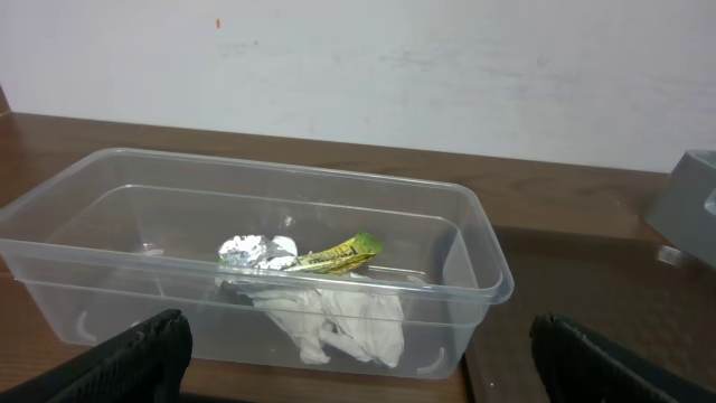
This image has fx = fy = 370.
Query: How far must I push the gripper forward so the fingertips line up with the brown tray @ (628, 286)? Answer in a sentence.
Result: The brown tray @ (628, 286) lies ahead of the gripper tips, along the gripper axis, by 223 millimeters.
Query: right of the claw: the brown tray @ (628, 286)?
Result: yes
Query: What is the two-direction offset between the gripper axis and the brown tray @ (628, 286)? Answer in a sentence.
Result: To line the gripper up with the brown tray @ (628, 286) in its own frame, it should move 274 millimeters right and 167 millimeters down.
